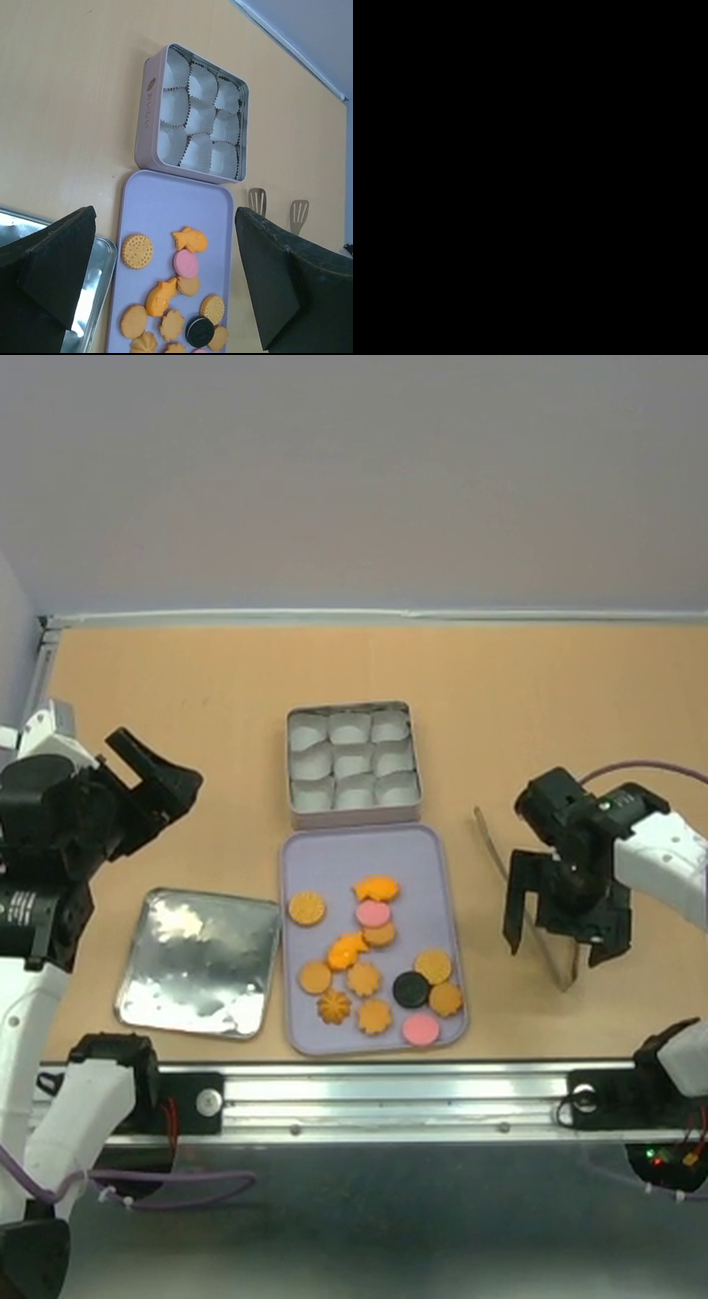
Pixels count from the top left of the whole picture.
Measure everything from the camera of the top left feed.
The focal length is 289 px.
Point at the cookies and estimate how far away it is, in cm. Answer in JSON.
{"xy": [163, 296], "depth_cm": 41.3}
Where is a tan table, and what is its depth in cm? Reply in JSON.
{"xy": [35, 110], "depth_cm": 34.7}
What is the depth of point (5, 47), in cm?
33.3
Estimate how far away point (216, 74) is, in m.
0.479
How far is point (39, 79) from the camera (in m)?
0.353
